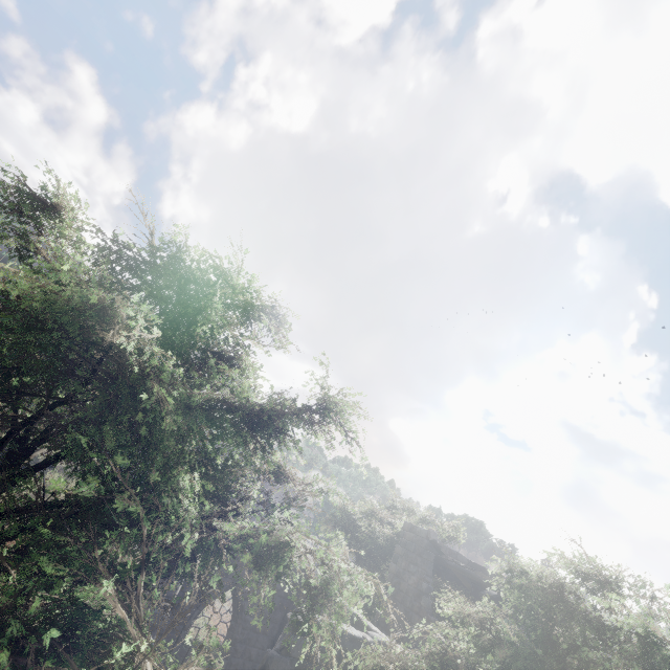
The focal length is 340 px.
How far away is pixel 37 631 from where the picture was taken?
1776 mm

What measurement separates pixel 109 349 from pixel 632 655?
25.0 ft

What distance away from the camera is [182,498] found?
14.6ft

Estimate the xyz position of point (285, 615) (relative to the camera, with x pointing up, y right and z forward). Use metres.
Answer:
(-11.04, -1.96, 13.21)

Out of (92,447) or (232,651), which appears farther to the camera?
(232,651)

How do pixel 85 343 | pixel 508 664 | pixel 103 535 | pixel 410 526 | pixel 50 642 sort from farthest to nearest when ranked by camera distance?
pixel 410 526
pixel 508 664
pixel 103 535
pixel 85 343
pixel 50 642

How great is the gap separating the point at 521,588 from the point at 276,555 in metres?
4.12

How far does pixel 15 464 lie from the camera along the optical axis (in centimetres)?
441

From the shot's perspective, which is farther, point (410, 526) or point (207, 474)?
point (410, 526)

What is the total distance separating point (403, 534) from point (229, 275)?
17819mm

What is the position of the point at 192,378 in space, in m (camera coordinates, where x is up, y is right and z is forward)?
(-0.54, -1.79, 4.19)

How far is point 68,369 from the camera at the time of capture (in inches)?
127

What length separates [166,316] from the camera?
4.16 metres

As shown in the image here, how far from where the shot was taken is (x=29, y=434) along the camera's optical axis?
4.45 m

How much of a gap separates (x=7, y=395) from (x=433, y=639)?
8236 millimetres

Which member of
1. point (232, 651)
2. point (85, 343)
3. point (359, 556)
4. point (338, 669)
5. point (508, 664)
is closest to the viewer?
point (85, 343)

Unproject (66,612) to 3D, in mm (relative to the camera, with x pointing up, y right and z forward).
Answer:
(-1603, -1549, 1933)

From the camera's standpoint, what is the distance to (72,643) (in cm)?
192

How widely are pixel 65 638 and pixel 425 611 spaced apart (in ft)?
56.0

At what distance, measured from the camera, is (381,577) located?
68.2 feet

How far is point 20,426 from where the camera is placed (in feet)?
12.4

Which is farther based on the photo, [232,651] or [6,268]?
[232,651]

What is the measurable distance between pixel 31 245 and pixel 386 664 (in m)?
8.98
